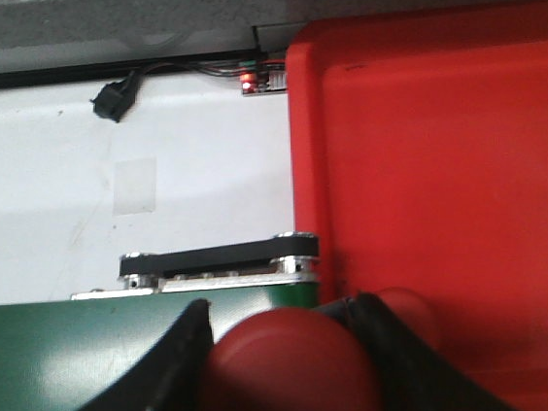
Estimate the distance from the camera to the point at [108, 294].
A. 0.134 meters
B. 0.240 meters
B.

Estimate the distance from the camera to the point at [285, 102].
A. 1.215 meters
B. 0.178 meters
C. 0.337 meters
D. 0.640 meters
C.

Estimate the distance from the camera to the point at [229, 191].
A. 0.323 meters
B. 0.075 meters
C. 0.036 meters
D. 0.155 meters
A.

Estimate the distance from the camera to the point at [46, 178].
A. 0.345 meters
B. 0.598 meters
A.

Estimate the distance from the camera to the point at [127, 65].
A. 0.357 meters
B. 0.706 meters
A.

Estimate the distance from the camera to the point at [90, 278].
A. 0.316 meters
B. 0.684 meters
A.

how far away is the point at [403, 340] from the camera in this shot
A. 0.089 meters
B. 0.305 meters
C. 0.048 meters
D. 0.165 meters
A.

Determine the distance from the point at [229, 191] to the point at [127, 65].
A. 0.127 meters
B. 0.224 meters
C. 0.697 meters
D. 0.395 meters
A.

